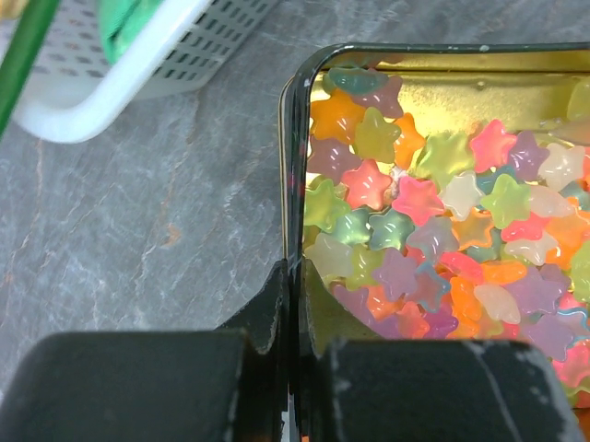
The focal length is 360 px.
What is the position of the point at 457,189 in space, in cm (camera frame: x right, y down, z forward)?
(7.0, -1.5, 16.1)

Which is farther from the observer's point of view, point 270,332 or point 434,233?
point 434,233

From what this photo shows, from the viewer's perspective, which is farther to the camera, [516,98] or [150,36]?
[516,98]

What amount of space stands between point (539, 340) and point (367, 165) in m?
0.113

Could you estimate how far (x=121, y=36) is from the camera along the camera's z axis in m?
0.146

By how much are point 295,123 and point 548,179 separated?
118mm

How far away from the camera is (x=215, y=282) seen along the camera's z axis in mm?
258

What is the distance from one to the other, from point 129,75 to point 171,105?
0.120 metres

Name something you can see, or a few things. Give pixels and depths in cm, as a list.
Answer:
- gold tin (297, 166): 13.3 cm

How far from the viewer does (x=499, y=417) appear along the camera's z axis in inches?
1.18

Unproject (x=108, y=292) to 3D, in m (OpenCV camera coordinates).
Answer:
(-0.155, 0.056, 0.289)

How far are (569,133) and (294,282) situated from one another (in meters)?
0.141

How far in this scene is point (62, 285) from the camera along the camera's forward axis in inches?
11.93

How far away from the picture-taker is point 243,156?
0.239m

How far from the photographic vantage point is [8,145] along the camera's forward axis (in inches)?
11.78

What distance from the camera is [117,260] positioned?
0.282m

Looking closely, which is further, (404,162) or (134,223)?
(134,223)

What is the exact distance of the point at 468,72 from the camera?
0.156 meters
